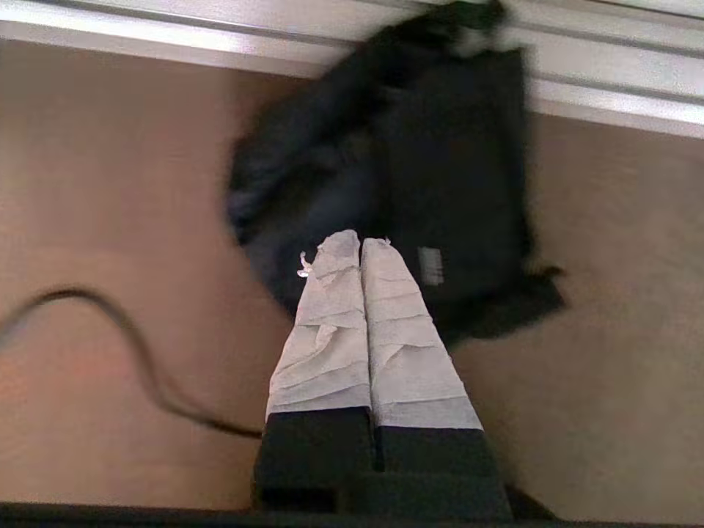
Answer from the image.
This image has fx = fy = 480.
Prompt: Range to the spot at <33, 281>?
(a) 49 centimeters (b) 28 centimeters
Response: a

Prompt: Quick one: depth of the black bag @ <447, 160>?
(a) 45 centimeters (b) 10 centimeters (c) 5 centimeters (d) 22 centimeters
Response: a

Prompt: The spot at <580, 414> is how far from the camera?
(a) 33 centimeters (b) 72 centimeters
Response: b

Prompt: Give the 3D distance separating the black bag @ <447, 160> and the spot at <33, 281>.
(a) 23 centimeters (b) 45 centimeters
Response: b

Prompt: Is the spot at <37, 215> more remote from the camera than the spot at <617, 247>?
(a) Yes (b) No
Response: b

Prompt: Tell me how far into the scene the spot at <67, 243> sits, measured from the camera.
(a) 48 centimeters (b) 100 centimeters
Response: a

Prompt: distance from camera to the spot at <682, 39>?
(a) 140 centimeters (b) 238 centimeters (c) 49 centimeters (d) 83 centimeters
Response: c

